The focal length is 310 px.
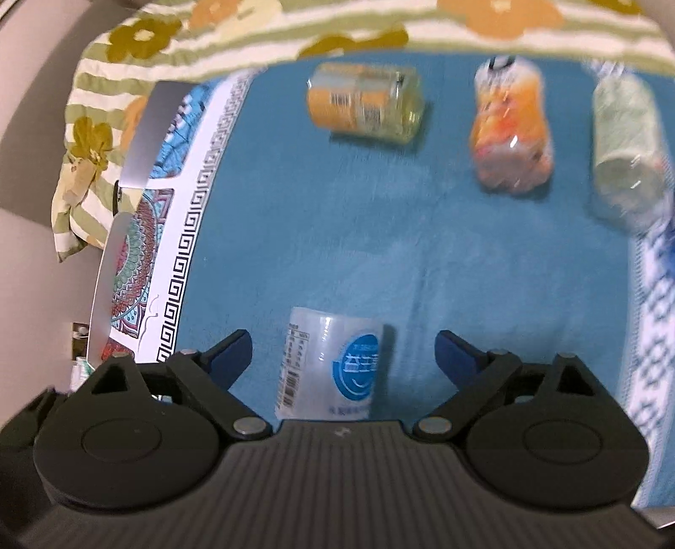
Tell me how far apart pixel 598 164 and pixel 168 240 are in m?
0.413

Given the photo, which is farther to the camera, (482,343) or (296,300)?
(296,300)

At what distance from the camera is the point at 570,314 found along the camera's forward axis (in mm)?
175

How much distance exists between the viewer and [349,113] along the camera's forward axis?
221 mm

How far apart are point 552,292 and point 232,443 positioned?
0.704 ft

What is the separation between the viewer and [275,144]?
11.66 inches

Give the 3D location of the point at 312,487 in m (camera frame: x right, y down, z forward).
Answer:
(-0.005, 0.036, 0.040)

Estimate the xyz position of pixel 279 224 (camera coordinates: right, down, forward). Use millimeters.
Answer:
(-54, -31, 271)

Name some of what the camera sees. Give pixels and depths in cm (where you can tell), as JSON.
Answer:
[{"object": "orange bottle", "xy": [510, 130], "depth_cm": 16.3}, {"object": "orange-labelled jar", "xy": [365, 104], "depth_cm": 20.9}, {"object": "cup", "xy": [330, 368], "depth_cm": 16.3}, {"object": "pale green bottle", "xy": [628, 148]}]

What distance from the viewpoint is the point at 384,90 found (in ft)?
0.653

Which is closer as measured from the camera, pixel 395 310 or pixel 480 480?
pixel 480 480

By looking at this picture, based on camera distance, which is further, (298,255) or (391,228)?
(298,255)

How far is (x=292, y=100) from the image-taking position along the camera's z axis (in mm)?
305

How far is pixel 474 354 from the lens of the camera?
0.329 feet

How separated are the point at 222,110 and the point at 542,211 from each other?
36.3 cm

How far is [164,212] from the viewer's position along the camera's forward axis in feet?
1.099

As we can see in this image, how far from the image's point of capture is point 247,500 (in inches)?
1.43

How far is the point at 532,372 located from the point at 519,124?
0.509 feet
